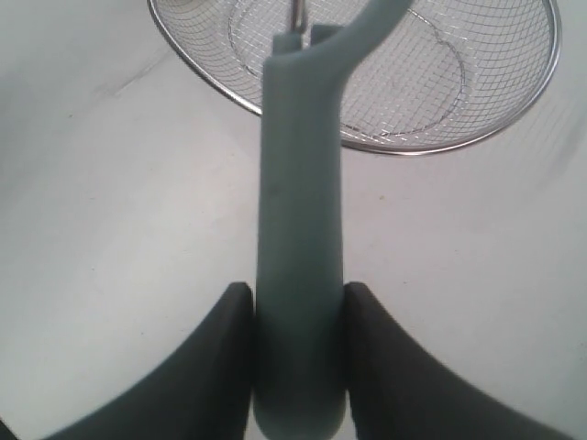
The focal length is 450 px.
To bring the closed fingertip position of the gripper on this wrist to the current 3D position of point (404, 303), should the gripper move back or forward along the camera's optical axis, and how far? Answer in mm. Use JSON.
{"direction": "forward", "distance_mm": 174}

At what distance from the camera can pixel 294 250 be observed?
0.352 feet

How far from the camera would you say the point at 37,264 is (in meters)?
0.33

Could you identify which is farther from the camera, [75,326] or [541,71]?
[75,326]

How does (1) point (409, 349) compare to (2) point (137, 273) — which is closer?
(1) point (409, 349)

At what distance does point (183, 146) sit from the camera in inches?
14.17

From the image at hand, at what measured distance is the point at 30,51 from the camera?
16.38 inches

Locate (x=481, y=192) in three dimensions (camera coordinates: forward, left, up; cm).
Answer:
(31.6, -13.1, 0.6)

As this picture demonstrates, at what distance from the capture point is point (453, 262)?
0.984 feet

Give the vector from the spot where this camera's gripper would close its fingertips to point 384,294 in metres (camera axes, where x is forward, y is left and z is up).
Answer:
(0.178, -0.059, -0.028)

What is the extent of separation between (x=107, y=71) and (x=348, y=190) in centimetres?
23.9

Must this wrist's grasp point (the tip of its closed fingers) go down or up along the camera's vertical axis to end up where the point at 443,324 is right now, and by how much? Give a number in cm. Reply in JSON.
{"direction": "down", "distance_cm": 4.4}

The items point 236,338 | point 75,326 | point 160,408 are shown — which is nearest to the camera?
point 160,408

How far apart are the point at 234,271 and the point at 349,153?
0.400ft

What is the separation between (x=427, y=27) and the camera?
14.38 inches

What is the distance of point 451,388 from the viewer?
0.07 metres

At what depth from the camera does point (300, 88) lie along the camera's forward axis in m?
0.11

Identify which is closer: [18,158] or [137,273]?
[137,273]

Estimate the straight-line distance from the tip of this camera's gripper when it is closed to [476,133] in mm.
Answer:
194

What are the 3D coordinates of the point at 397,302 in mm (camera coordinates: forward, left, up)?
(295, -68, -66)

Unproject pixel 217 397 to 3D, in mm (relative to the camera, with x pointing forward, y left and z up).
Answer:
(73, 12, -31)

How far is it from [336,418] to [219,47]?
33.8 centimetres

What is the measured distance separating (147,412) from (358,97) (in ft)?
1.04

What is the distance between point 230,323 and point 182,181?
0.27 m

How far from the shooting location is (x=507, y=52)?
313 mm

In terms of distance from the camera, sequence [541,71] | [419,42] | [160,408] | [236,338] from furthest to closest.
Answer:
[419,42] > [541,71] > [236,338] > [160,408]
